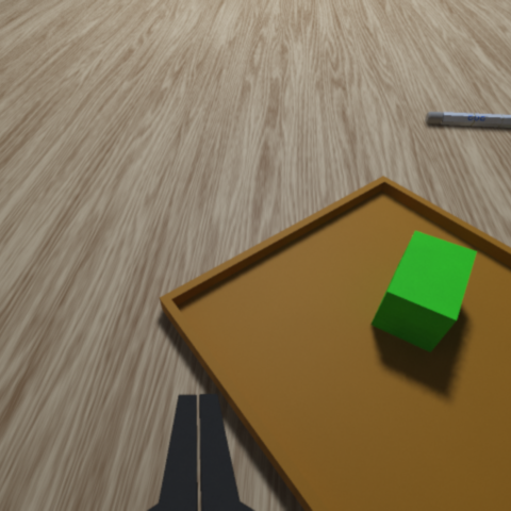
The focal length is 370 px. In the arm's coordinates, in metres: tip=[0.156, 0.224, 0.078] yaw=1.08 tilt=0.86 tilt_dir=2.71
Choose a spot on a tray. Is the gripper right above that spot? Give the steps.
Tray: at (371, 382)
Going straight down, the gripper lands at: (203, 449)
Error right in the image ≈ 0.071 m
Error up in the image ≈ 0.023 m
Image right, in the arm's axes = (cos(yaw), sin(yaw)) = (cos(1.08), sin(1.08)) = (0.471, 0.882)
Image up, in the arm's axes = (-sin(yaw), cos(yaw)) = (-0.882, 0.471)
Move = error right × image right + error up × image up = 0.071 × (0.471, 0.882) + 0.023 × (-0.882, 0.471) = (0.013, 0.073) m
Target = tip + move = (0.156, 0.224) + (0.013, 0.073) = (0.169, 0.297) m
Length of the move = √(0.013² + 0.073²) = 0.074 m
Lined up (within 0.02 m)? 0.074 ≥ 0.02, so no
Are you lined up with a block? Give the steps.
Block: at (425, 291)
Going straight down, the gripper lands at: (203, 449)
Error right in the image ≈ 0.094 m
Error up in the image ≈ 0.049 m
Image right, in the arm's axes = (cos(yaw), sin(yaw)) = (cos(1.08), sin(1.08)) = (0.471, 0.882)
Image up, in the arm's axes = (-sin(yaw), cos(yaw)) = (-0.882, 0.471)
Move = error right × image right + error up × image up = 0.094 × (0.471, 0.882) + 0.049 × (-0.882, 0.471) = (0.001, 0.106) m
Target = tip + move = (0.156, 0.224) + (0.001, 0.106) = (0.157, 0.330) m
Length of the move = √(0.001² + 0.106²) = 0.106 m
Lined up (within 0.02 m)? 0.106 ≥ 0.02, so no
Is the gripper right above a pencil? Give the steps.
Pencil: at (483, 119)
Going straight down, the gripper lands at: (203, 449)
Error right in the image ≈ 0.216 m
Error up in the image ≈ 0.218 m
Image right, in the arm's axes = (cos(yaw), sin(yaw)) = (cos(1.08), sin(1.08)) = (0.471, 0.882)
Image up, in the arm's axes = (-sin(yaw), cos(yaw)) = (-0.882, 0.471)
Move = error right × image right + error up × image up = 0.216 × (0.471, 0.882) + 0.218 × (-0.882, 0.471) = (-0.091, 0.293) m
Target = tip + move = (0.156, 0.224) + (-0.091, 0.293) = (0.065, 0.517) m
Length of the move = √((-0.091)² + 0.293²) = 0.307 m
Lined up (within 0.02 m)? 0.307 ≥ 0.02, so no
